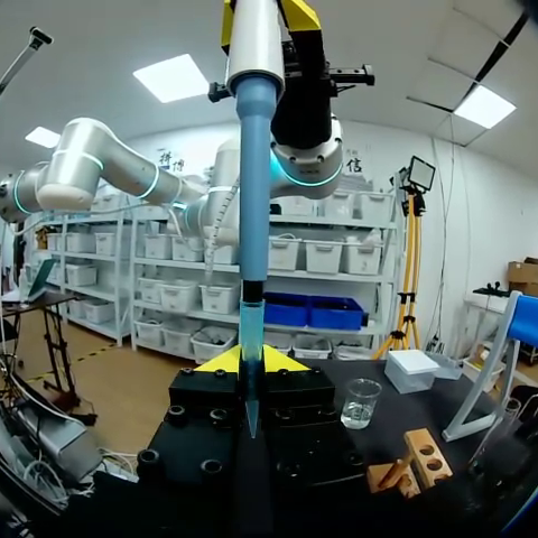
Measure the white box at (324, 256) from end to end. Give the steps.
Physical size ~ 25.0 cm
Endpoints: (306, 255), (340, 258)
Size in pixels = sqrt((340 - 306)**2 + (258 - 255)**2) = 34 px
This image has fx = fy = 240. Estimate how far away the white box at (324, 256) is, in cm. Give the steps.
Depth = focal length * physical size / size in pixels = 240 * 25.0 / 34 = 176.5 cm
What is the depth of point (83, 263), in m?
2.692
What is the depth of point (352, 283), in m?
2.189
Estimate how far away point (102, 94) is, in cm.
165.0
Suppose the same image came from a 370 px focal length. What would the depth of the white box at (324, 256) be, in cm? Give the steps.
Depth = focal length * physical size / size in pixels = 370 * 25.0 / 34 = 272.1 cm
